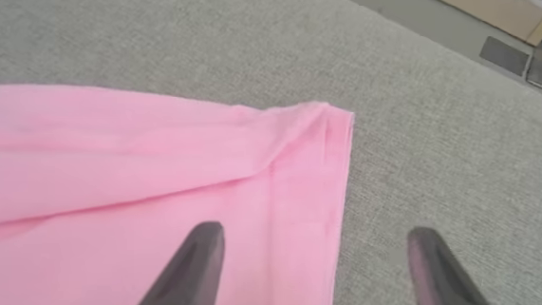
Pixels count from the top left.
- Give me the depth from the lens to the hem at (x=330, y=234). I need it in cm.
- It's 18.2 centimetres away.
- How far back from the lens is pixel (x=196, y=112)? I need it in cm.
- 20.4 centimetres or so.
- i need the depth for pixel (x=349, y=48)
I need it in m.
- Estimated at 0.249 metres.
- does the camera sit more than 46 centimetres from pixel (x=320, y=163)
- No
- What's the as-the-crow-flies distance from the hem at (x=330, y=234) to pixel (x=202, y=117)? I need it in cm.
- Estimated: 7.3 centimetres.
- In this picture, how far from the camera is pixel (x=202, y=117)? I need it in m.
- 0.202 metres from the camera.
